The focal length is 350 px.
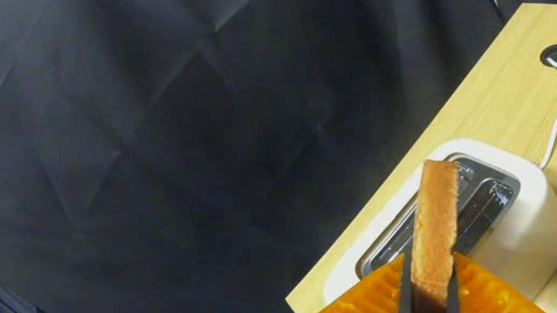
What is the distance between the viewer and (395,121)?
0.958m

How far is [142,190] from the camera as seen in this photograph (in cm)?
84.2

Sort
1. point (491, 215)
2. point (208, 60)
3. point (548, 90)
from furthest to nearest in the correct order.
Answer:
point (208, 60) > point (548, 90) > point (491, 215)

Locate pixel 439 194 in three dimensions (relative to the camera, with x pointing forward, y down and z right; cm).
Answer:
(13.8, 2.0, 6.7)

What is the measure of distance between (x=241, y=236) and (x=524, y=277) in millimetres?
793

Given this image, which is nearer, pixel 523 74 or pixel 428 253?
pixel 428 253

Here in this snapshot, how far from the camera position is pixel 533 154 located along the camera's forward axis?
1.200 feet

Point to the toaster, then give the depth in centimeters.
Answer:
[523, 224], 19.5 centimeters

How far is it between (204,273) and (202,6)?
2.542ft

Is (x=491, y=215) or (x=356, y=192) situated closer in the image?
(x=491, y=215)

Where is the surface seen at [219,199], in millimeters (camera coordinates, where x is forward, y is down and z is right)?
(901, 126, -160)

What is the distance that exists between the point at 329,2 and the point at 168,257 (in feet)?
2.847

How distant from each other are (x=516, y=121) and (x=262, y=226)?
719mm

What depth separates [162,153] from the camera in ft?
2.713

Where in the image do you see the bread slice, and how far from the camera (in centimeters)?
(435, 242), 12.7 centimeters

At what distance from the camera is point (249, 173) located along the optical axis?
90.0 cm

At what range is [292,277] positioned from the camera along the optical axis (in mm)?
1033

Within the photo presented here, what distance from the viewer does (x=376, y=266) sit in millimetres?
280

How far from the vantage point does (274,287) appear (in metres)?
1.028
